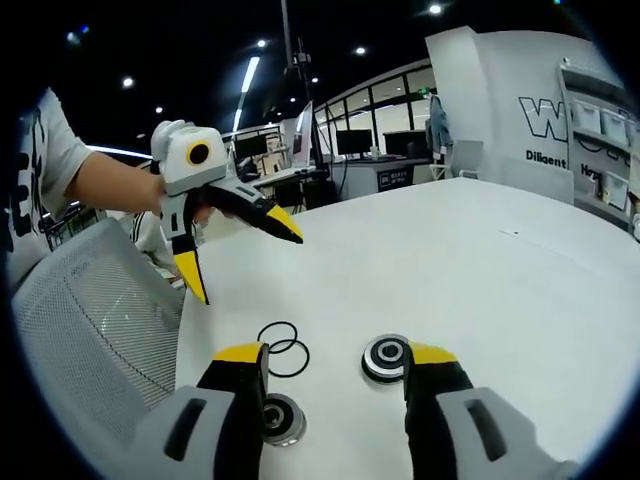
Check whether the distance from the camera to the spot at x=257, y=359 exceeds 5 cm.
yes

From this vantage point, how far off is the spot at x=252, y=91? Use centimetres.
around 305.4 cm

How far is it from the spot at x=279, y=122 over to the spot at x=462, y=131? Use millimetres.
around 4126 mm

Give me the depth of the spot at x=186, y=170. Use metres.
around 0.167 m

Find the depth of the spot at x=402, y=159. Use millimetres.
around 2065 mm

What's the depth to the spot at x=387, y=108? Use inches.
around 128.5 in

